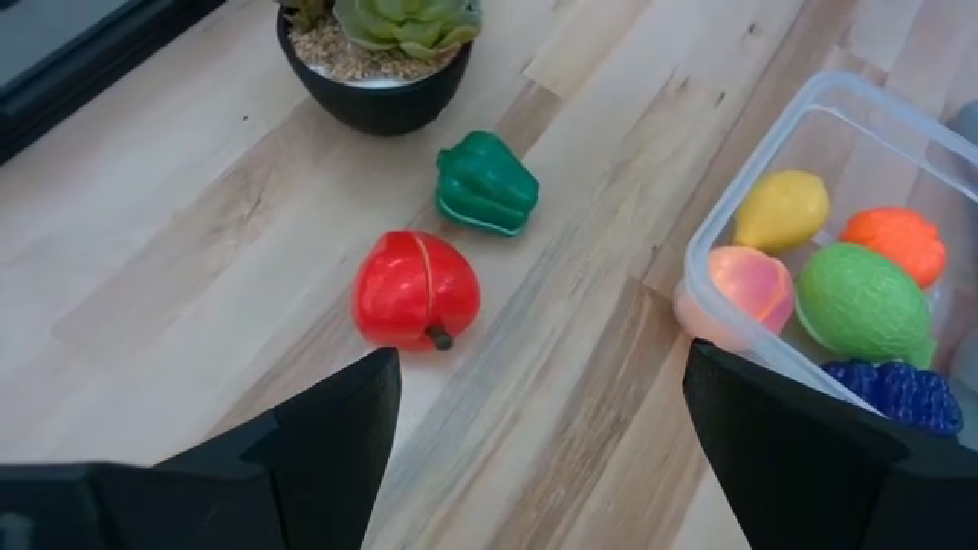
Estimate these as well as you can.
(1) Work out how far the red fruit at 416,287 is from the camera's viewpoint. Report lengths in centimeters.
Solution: The depth is 21.5 centimeters.
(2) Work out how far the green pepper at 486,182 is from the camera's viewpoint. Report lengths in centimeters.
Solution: The depth is 25.1 centimeters.
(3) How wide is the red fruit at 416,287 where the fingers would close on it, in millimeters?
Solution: Looks like 58 millimeters.
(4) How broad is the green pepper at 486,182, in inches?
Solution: Looks like 2.2 inches.
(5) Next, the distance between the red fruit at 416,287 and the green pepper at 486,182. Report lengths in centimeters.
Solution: The distance is about 7.0 centimeters.
